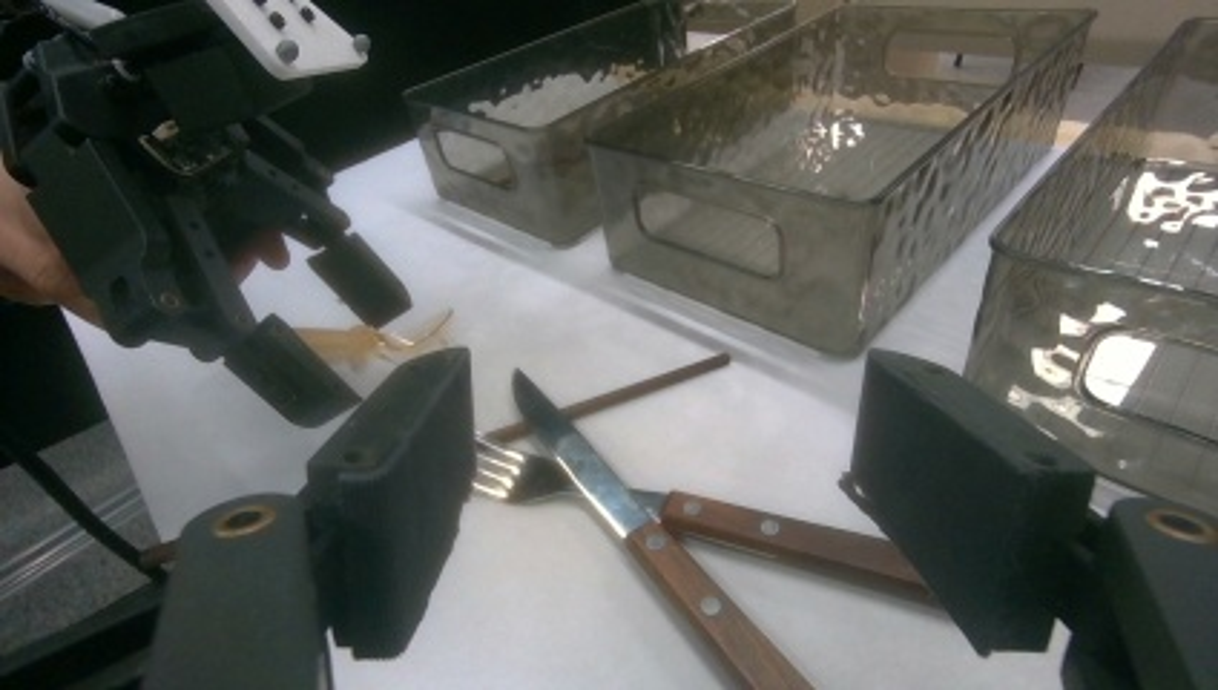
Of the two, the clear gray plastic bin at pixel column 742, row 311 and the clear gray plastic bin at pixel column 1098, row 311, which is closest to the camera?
the clear gray plastic bin at pixel column 1098, row 311

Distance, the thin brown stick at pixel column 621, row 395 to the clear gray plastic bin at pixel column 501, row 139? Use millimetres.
179 mm

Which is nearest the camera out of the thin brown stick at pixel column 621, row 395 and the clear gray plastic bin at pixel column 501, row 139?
the thin brown stick

